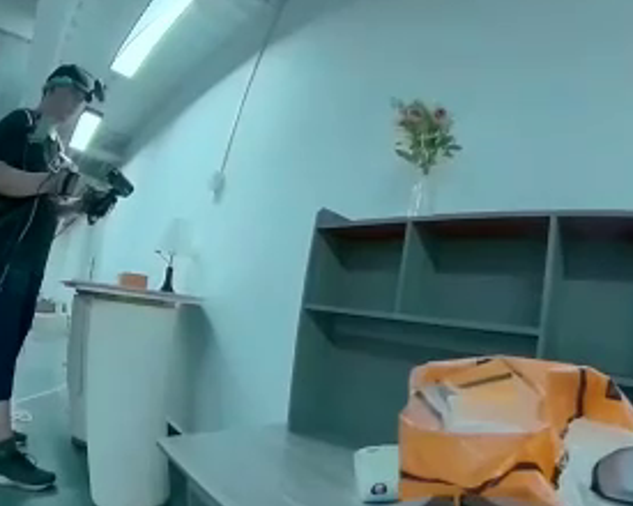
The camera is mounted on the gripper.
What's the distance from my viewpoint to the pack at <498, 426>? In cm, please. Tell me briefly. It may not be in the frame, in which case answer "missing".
About 13 cm.
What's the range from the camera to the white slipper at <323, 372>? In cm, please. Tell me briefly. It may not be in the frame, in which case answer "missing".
missing
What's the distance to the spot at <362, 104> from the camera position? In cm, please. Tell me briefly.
122 cm from the camera.
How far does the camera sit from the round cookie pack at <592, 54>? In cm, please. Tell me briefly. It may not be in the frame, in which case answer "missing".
missing
